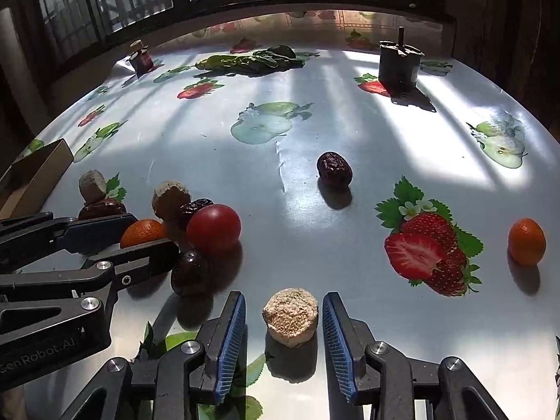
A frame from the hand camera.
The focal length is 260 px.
- After turning this image 90 degrees to the left, is the dark round fruit at (191,272) in the bottom or top half?
- bottom
- Hit the dark round fruit at (191,272) from its left side, as seen in the image: would it move toward the picture's middle?
- yes
